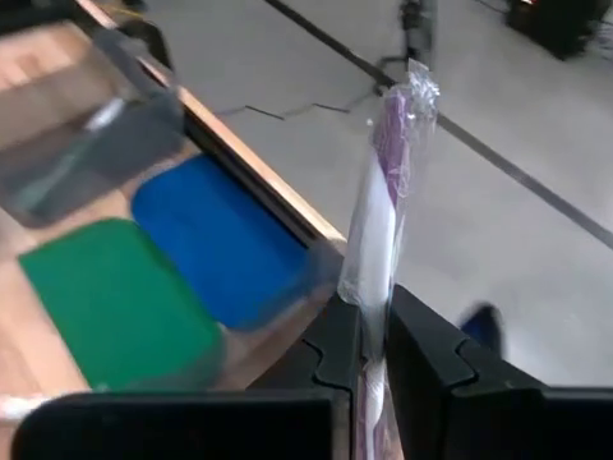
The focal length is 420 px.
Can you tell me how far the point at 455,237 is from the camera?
1.50m

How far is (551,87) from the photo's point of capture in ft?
6.92

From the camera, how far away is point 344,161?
1.68 metres

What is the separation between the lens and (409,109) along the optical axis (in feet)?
0.28

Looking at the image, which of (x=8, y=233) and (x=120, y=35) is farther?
(x=120, y=35)

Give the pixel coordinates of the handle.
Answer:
(365, 300)

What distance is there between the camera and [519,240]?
1.51 metres

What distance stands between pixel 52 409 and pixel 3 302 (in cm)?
40.1

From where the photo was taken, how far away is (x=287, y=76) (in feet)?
6.52

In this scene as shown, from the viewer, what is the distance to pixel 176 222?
1.348 feet

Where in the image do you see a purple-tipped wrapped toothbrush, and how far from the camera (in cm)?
(385, 192), 9.3 cm

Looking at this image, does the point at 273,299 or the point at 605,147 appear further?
the point at 605,147

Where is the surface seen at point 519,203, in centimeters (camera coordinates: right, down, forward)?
(86.7, -10.7, 161.5)

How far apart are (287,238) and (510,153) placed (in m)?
1.70

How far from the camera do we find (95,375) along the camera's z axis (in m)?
0.33

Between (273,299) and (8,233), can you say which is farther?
(8,233)

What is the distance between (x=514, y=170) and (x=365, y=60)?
93.8cm

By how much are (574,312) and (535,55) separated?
1.65m

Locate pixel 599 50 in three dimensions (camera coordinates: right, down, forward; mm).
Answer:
(1720, -1054, 2276)
